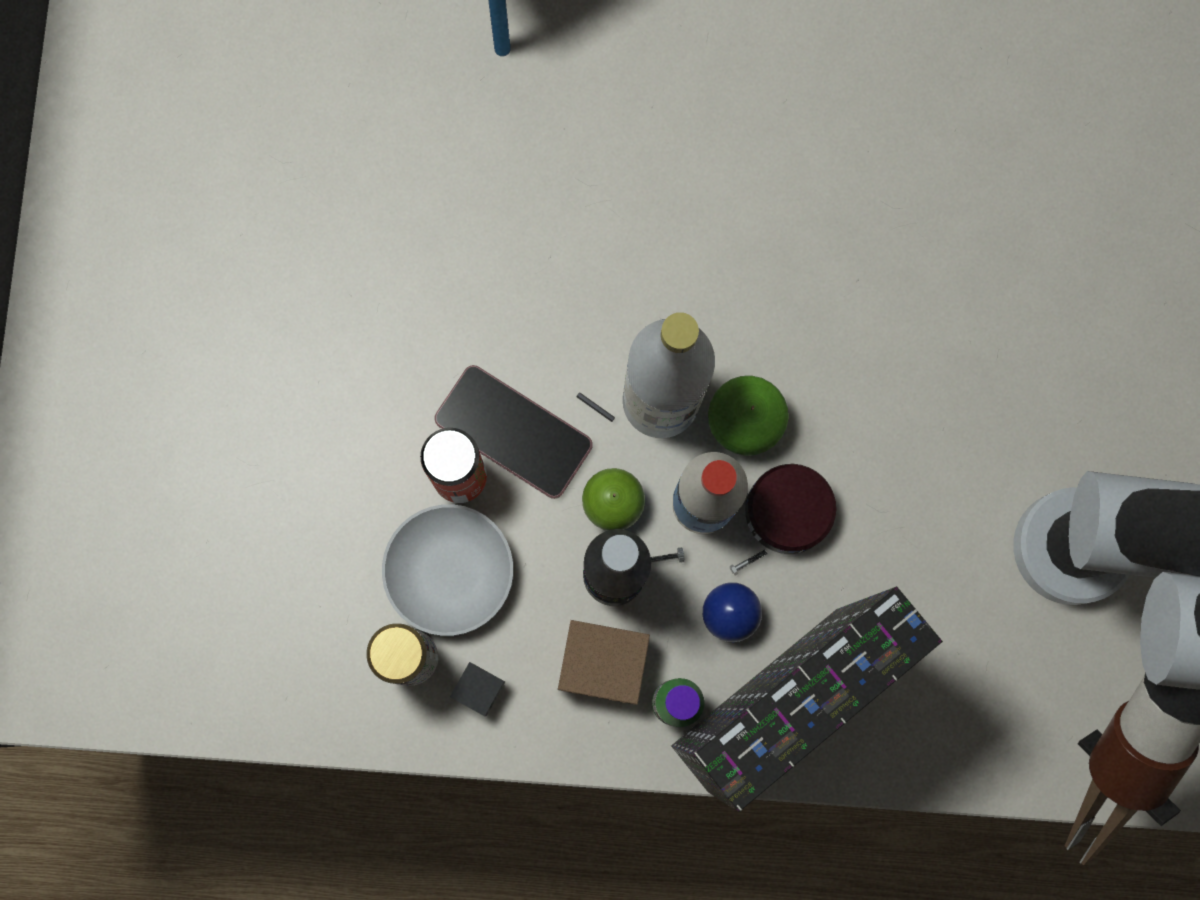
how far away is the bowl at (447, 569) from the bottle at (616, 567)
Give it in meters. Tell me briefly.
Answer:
Around 0.28 m.
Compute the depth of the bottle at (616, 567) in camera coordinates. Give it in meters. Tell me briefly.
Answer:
Close to 1.35 m.
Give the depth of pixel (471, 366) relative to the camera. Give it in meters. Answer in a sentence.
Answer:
I'd say 1.60 m.
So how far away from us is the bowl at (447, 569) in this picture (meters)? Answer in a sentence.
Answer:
Its depth is about 1.57 m.
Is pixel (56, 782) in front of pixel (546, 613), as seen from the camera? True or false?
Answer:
false
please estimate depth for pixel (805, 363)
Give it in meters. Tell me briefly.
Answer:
1.61 m, roughly.
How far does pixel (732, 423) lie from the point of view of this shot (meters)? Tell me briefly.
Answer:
About 1.53 m from the camera.
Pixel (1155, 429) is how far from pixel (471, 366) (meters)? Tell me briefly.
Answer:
Close to 0.68 m.
